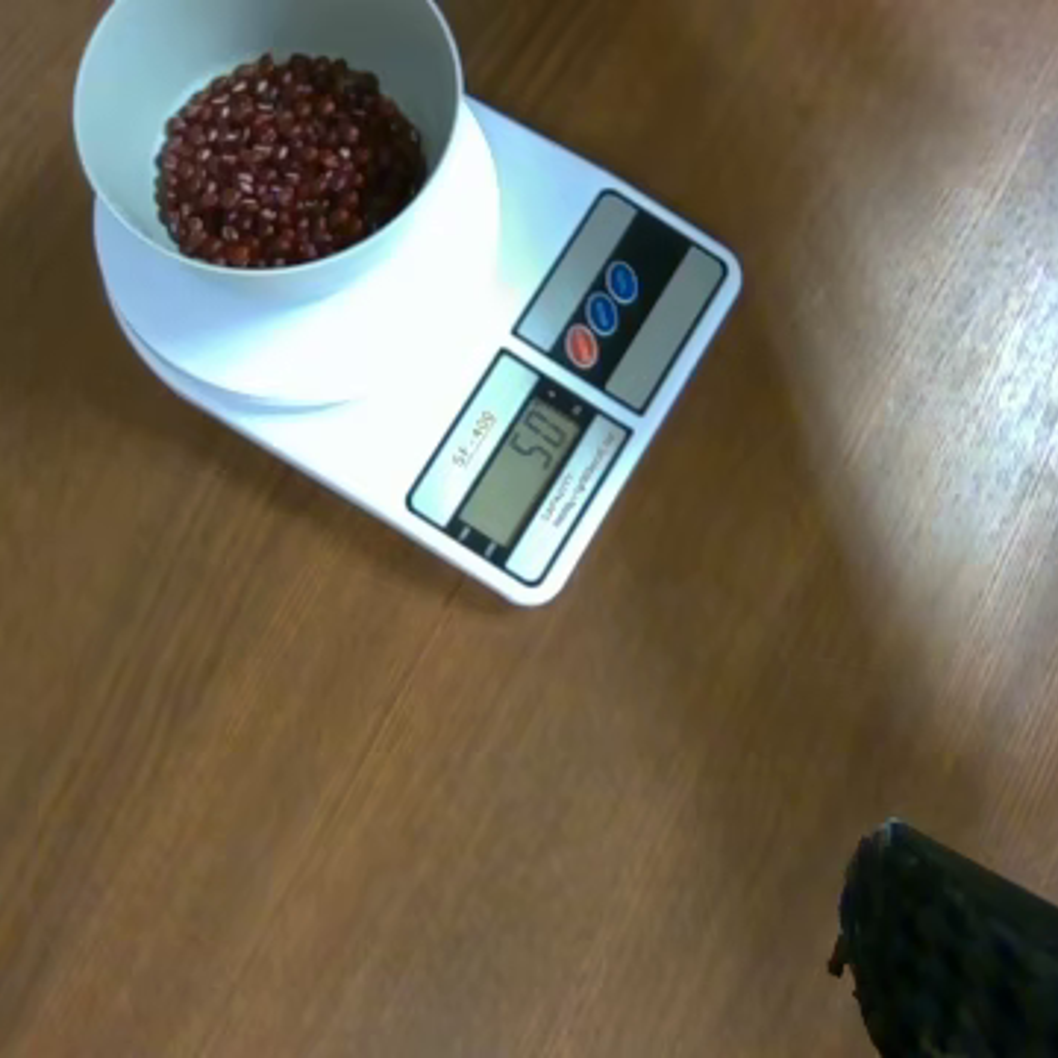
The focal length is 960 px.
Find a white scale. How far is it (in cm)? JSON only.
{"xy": [462, 392], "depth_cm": 33.7}
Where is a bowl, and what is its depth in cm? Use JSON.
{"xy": [168, 42], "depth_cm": 31.9}
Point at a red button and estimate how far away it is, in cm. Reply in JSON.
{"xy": [580, 342], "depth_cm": 34.3}
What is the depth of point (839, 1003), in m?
0.32
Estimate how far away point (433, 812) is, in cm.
33.2
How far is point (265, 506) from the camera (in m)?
0.36
